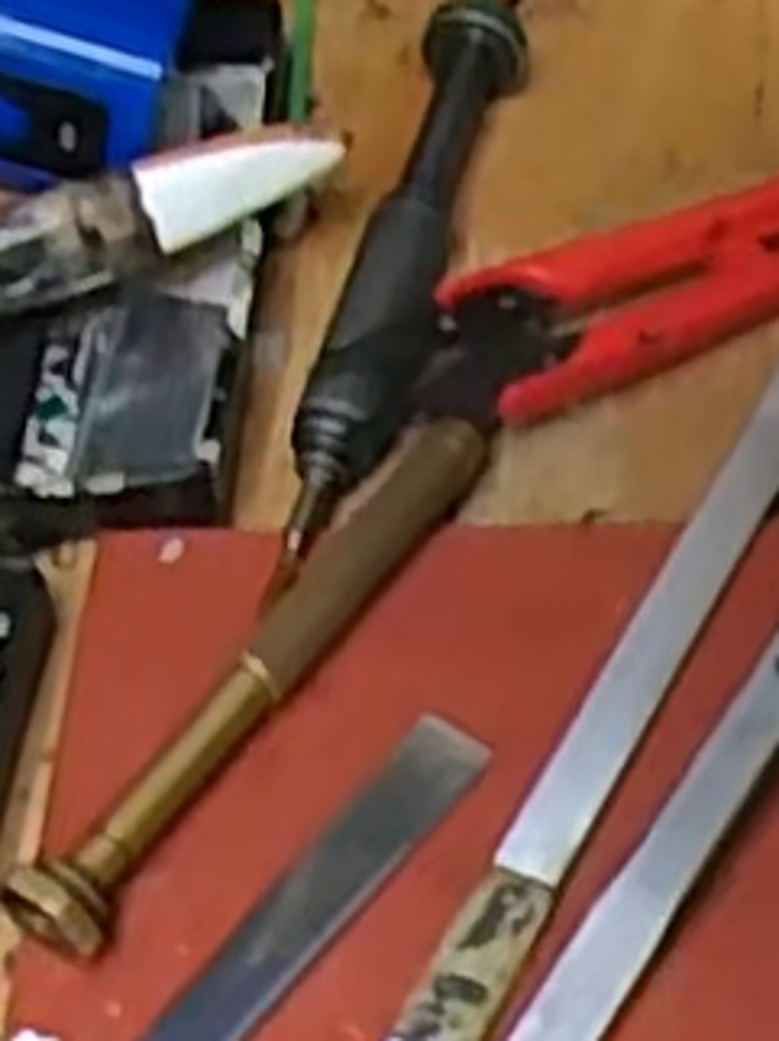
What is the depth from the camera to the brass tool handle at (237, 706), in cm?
27.3
